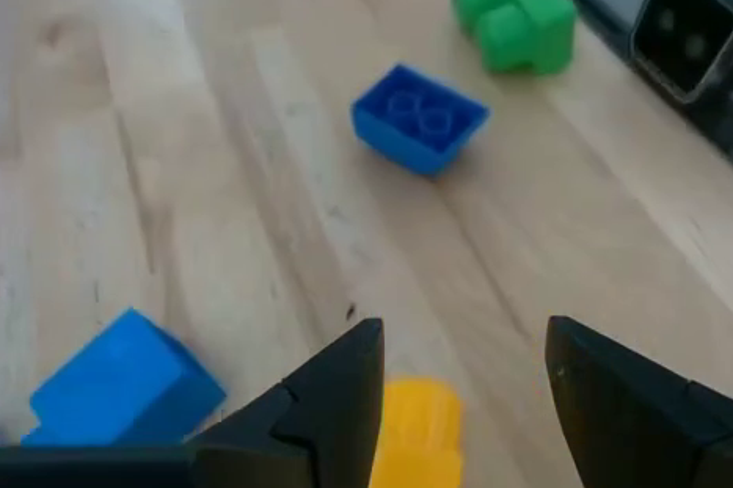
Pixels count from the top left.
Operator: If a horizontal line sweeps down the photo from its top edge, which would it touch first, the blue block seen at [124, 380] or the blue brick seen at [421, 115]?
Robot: The blue brick
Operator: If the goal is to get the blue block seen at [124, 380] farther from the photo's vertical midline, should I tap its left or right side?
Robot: Right
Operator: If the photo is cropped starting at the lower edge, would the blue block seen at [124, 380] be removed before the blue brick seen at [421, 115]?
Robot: Yes
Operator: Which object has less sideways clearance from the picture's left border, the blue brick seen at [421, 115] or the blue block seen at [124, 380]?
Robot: The blue block
